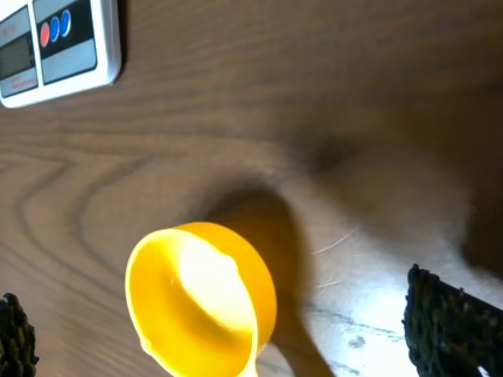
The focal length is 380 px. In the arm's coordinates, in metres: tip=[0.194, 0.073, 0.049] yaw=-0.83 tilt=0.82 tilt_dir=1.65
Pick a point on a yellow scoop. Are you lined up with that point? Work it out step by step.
Yellow scoop: at (198, 281)
Going straight down, the gripper lands at: (315, 282)
Error right in the image ≈ -0.051 m
Error up in the image ≈ -0.004 m
Image right, in the arm's axes = (cos(yaw), sin(yaw)) = (cos(-0.83), sin(-0.83)) = (0.675, -0.738)
Image up, in the arm's axes = (-sin(yaw), cos(yaw)) = (0.738, 0.675)
Move = error right · image right + error up · image up = -0.051 · (0.675, -0.738) + (-0.004) · (0.738, 0.675) = (-0.037, 0.035) m
Goal = tip + move = (0.194, 0.073) + (-0.037, 0.035) = (0.157, 0.108) m
Length of the move = √((-0.037)² + 0.035²) = 0.051 m
Lined up (within 0.02 m)? 0.051 ≥ 0.02, so no
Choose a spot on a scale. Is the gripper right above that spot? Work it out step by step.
Scale: at (53, 23)
Going straight down, the gripper lands at: (315, 282)
Error right in the image ≈ -0.160 m
Error up in the image ≈ 0.142 m
Image right, in the arm's axes = (cos(yaw), sin(yaw)) = (cos(-0.83), sin(-0.83)) = (0.675, -0.738)
Image up, in the arm's axes = (-sin(yaw), cos(yaw)) = (0.738, 0.675)
Move = error right · image right + error up · image up = -0.160 · (0.675, -0.738) + 0.142 · (0.738, 0.675) = (-0.003, 0.214) m
Goal = tip + move = (0.194, 0.073) + (-0.003, 0.214) = (0.191, 0.287) m
Length of the move = √((-0.003)² + 0.214²) = 0.214 m
Lined up (within 0.02 m)? 0.214 ≥ 0.02, so no
